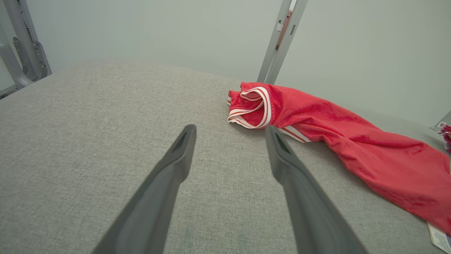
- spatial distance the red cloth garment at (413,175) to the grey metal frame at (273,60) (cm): 58.4
